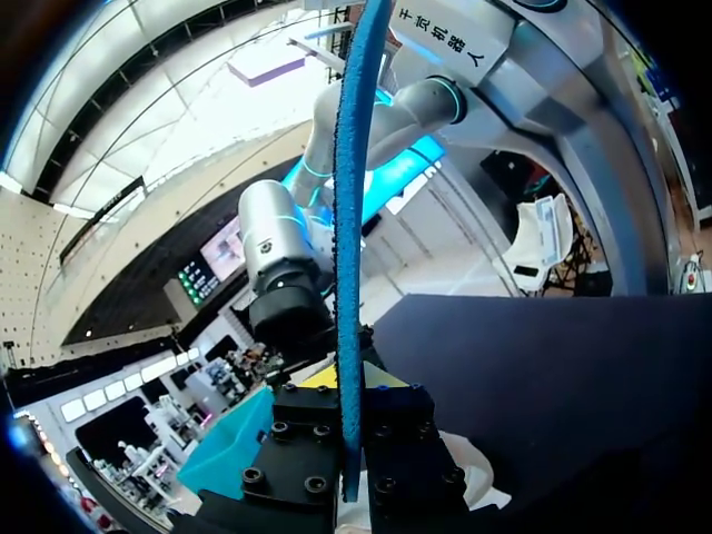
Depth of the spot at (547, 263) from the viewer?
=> About 1.0m
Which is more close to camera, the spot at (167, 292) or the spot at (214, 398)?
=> The spot at (214, 398)
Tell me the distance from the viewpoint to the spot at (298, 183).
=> About 0.5m
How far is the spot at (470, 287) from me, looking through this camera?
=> About 2.5m
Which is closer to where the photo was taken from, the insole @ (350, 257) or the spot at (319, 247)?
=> The insole @ (350, 257)
